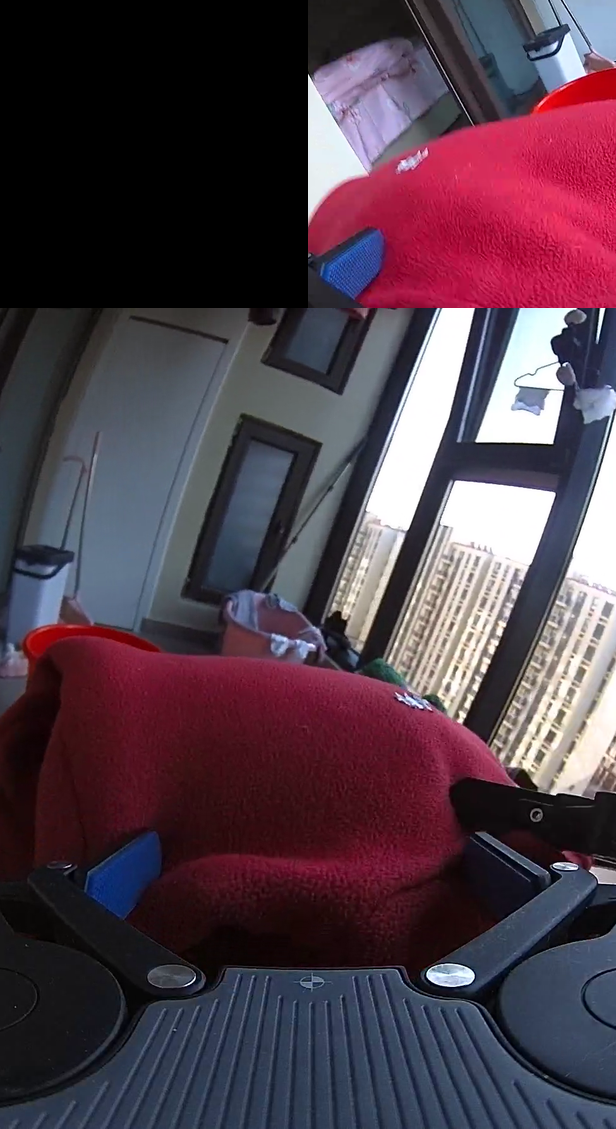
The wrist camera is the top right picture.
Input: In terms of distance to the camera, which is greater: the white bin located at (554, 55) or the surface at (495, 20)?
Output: The surface at (495, 20).
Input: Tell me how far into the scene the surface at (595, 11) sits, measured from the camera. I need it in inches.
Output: Around 82.8 in.
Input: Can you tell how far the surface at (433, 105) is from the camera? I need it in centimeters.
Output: That's 225.3 cm.
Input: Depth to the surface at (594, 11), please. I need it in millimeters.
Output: Around 2103 mm.
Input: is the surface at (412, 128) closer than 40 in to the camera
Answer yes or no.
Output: no
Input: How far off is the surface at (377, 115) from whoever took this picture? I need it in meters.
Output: The surface at (377, 115) sits about 1.868 m away.
